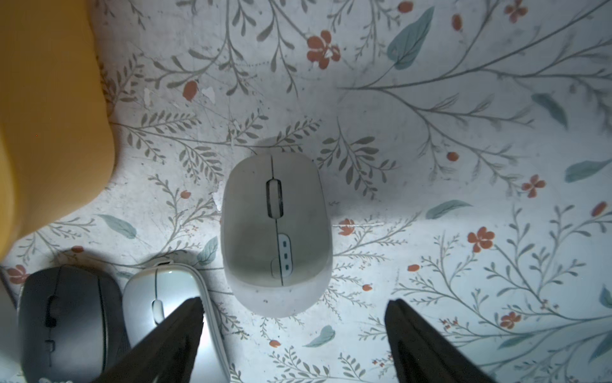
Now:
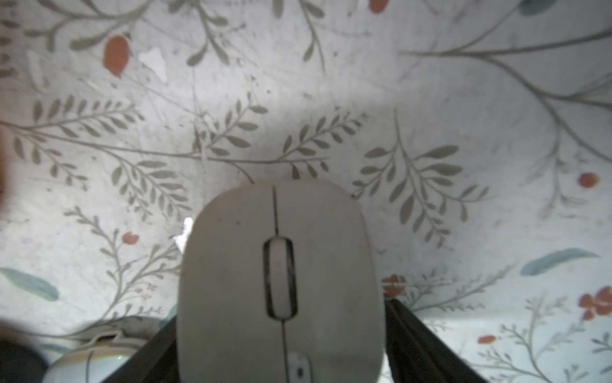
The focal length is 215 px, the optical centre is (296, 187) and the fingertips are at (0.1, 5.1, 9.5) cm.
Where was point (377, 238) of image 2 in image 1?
[334, 194]
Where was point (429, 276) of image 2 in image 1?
[368, 220]
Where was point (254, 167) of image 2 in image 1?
[260, 149]
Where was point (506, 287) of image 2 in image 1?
[418, 227]
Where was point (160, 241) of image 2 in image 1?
[203, 196]
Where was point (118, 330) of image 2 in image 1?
[171, 259]
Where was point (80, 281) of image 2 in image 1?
[150, 224]
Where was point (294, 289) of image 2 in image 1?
[282, 203]
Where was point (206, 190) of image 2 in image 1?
[233, 163]
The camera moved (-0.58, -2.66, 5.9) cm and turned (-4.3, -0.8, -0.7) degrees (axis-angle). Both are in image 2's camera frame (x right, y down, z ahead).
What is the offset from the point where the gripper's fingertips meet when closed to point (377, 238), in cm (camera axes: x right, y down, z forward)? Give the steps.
Match in image 1: (334, 194)
Lens distortion: small
Corrected for the turn = (334, 194) rotated by (4.3, 0.8, 0.7) degrees = (337, 178)
Parallax in y = 178 - 238 = -60 px
Pixels from centre = 178 - 187 = -9 px
Depth = (focal length * move down - pixels from centre * move ahead) / parallax = (215 * (-2.66) - (-9) * 5.9) / (-60) = (-571.9 - (-53.1)) / (-60) = -518.8 / (-60) = 8.6 cm
Right of the camera: about 3.3 cm
Down from the camera: about 1.9 cm
Offset = (right, down, depth) - fingertips = (3.3, 1.9, 8.6) - (0.1, 5.1, 9.5) = (3.2, -3.2, -0.9) cm
Is that point where the fingertips would close? no
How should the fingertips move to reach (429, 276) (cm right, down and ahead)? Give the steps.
Match in image 1: (368, 220)
Lens distortion: small
Corrected for the turn = (368, 220) rotated by (4.3, 0.8, 0.7) degrees = (370, 205)
Parallax in y = 205 - 276 = -71 px
Pixels from centre = 205 - 187 = 18 px
Depth = (focal length * move down - pixels from centre * move ahead) / parallax = (215 * (-2.66) - 18 * 5.9) / (-71) = (-571.9 - 106.2) / (-71) = -678.1 / (-71) = 9.6 cm
Right of the camera: about 5.9 cm
Down from the camera: about 3.7 cm
Offset = (right, down, depth) - fingertips = (5.9, 3.7, 9.6) - (0.1, 5.1, 9.5) = (5.8, -1.4, 0.1) cm
Is that point where the fingertips would close? no
